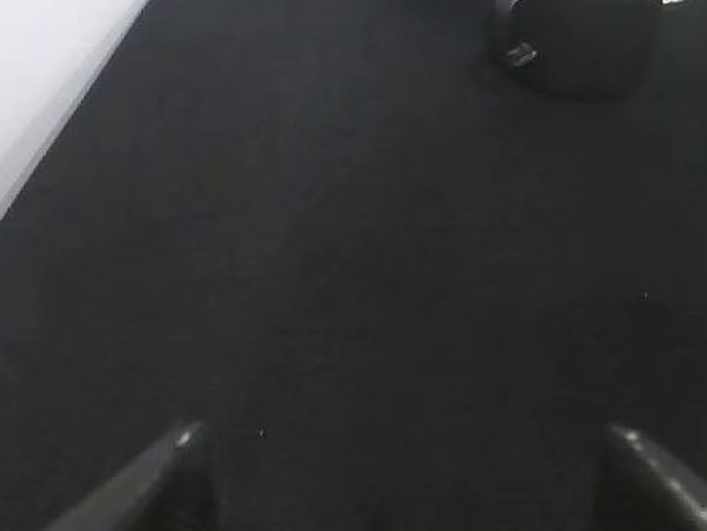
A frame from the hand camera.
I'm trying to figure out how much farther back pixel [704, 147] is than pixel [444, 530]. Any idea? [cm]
14.4 centimetres farther.
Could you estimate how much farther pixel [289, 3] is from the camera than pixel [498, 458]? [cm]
Depth difference is 24.8 centimetres.
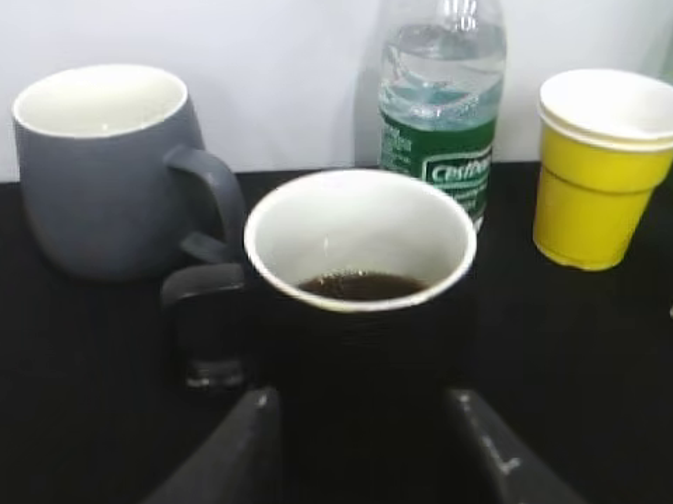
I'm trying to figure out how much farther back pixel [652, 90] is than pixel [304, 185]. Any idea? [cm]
7.9 centimetres farther.
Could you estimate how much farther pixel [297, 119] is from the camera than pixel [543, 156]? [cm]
Depth difference is 8.3 centimetres.
